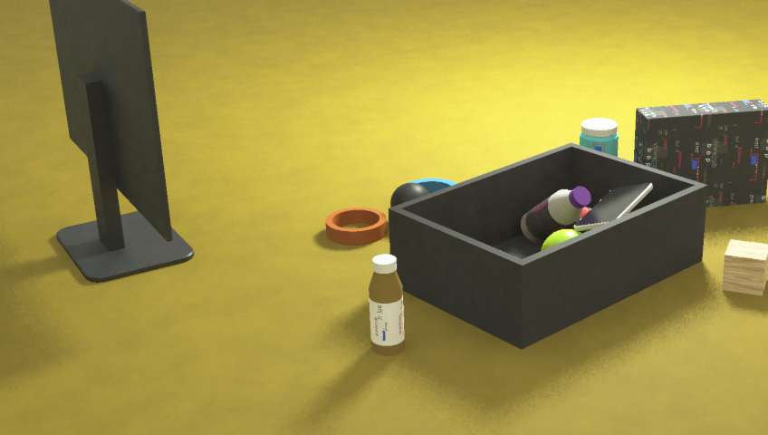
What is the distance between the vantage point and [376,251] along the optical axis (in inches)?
71.87

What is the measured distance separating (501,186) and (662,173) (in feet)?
0.780

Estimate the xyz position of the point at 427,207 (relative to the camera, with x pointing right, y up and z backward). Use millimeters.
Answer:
(62, 14, -1702)

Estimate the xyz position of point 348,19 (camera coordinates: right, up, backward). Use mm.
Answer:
(-96, 533, -3200)

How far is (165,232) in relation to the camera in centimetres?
162.2

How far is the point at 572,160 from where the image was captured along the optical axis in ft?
6.168

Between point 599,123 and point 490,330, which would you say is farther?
point 599,123

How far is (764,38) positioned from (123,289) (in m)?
1.797

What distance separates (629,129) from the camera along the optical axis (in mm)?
2298

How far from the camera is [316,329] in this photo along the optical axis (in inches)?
63.11

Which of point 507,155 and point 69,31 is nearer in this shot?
point 69,31

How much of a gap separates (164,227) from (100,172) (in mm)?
227

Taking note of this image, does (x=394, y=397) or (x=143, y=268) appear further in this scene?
(x=143, y=268)

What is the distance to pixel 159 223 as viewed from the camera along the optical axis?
1637 millimetres

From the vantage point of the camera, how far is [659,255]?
1675mm

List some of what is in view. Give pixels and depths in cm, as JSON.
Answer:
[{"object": "bottle", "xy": [386, 307], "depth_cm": 150.2}, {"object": "box", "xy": [709, 147], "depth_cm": 189.1}]

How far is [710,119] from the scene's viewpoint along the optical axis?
1872 millimetres

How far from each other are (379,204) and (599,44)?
42.85 inches
